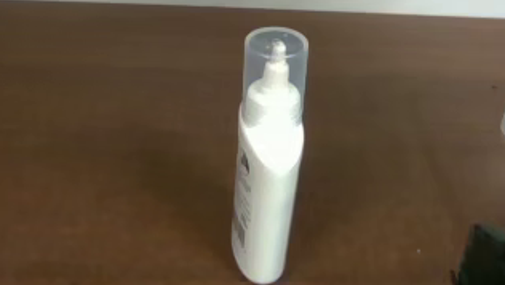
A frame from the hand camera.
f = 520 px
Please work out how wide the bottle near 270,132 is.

approx. 3.0 centimetres

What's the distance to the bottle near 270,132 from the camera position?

approx. 24.5 centimetres

